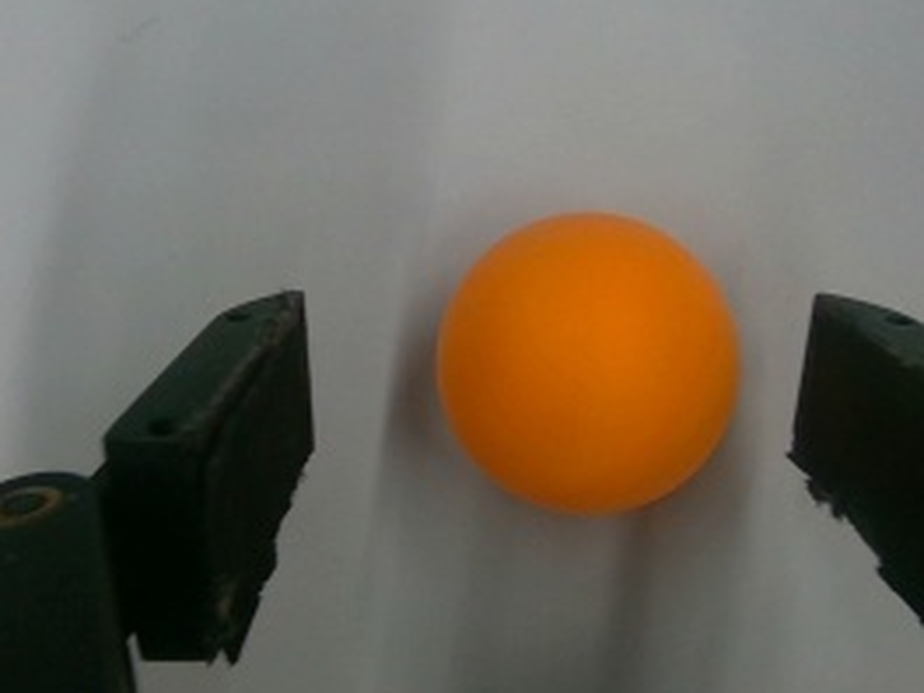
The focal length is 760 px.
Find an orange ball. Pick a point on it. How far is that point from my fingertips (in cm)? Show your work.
Where the fingertips would meet: pixel (554, 344), depth ≈ 11.4 cm
Orange ball: pixel (589, 369), depth ≈ 8.7 cm
Forward = object depth - fingertip depth = 8.7 - 11.4 = -2.7 cm
Right of the fingertips ≈ 0.2 cm
Down from the fingertips ≈ 0.1 cm
Straight-line distance = √(forward² + right² + down²) = √((-2.7)² + 0.2² + 0.1²) = 2.7 cm
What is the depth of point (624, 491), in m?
0.09
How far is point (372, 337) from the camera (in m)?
0.13
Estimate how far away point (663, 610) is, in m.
0.12
